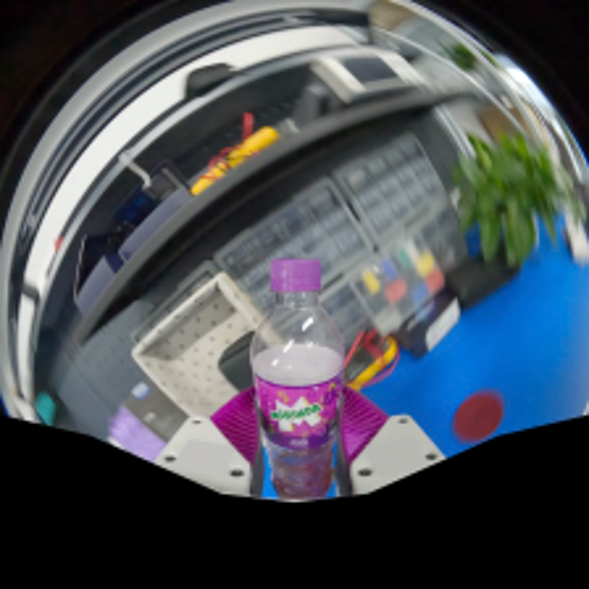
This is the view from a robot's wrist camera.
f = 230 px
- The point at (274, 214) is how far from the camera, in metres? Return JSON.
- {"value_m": 0.42}
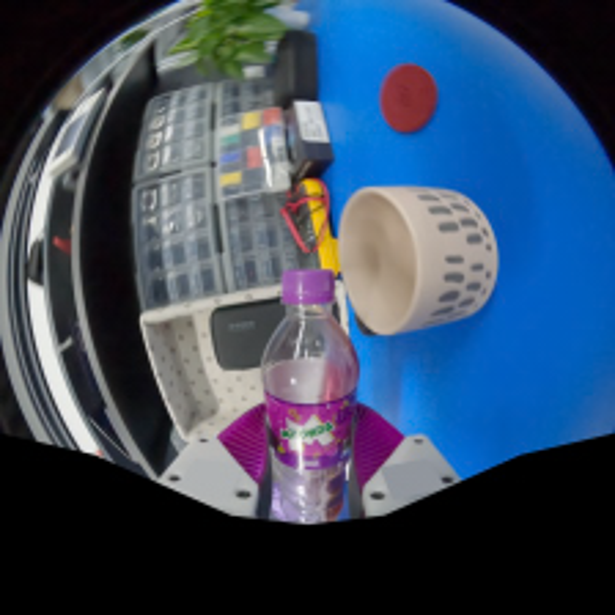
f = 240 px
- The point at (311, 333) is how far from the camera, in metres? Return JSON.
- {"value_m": 0.11}
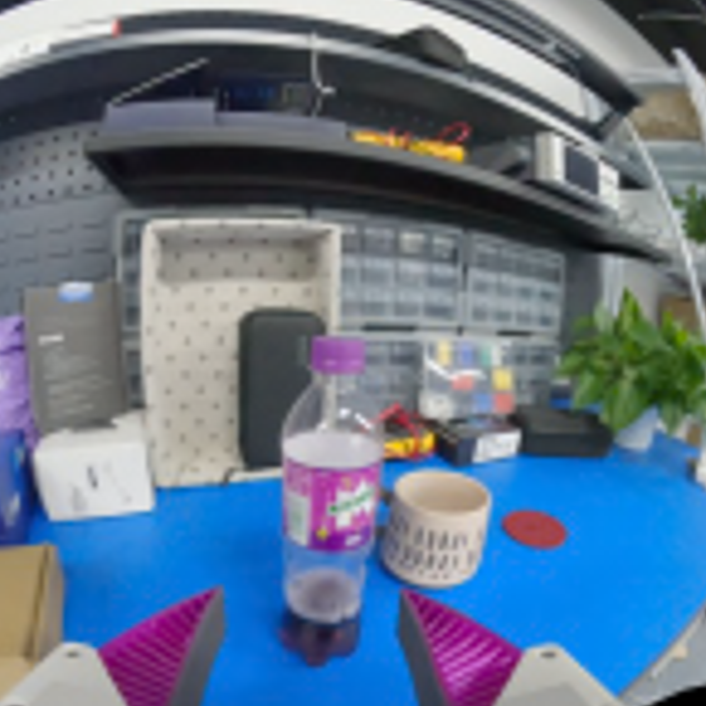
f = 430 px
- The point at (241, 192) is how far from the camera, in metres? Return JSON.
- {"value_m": 0.73}
